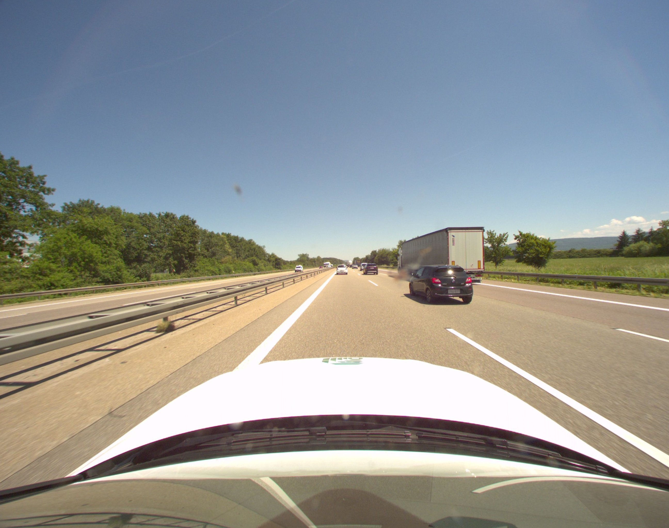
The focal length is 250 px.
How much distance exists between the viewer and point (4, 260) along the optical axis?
20.7m

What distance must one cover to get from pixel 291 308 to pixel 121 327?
16.2ft

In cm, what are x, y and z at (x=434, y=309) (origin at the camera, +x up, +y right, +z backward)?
(-151, 309, -812)

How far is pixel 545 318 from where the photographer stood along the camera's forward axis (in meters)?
6.76

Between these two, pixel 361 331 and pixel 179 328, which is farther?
pixel 179 328

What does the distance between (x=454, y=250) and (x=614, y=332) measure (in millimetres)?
11271

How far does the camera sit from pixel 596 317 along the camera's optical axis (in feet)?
22.2

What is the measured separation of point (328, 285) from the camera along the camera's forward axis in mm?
18836

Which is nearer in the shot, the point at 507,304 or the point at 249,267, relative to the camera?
the point at 507,304

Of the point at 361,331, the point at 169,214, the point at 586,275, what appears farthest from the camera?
the point at 169,214

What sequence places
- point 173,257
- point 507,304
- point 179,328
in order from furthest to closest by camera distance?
point 173,257
point 507,304
point 179,328

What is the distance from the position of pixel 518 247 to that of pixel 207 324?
30416 mm

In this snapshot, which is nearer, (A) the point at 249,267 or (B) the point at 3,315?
(B) the point at 3,315

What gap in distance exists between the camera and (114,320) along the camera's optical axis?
426cm

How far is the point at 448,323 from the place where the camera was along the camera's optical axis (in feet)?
20.5

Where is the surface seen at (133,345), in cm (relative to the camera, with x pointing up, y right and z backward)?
(-164, -411, -500)

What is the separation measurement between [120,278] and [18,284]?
313 inches

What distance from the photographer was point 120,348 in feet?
15.7

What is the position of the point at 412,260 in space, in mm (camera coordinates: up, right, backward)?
(239, 7697, -26223)

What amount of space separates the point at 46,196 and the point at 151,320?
43909 mm

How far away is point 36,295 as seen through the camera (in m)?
18.0

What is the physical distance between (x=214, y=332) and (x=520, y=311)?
8.64 meters

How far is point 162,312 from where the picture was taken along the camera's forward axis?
542cm
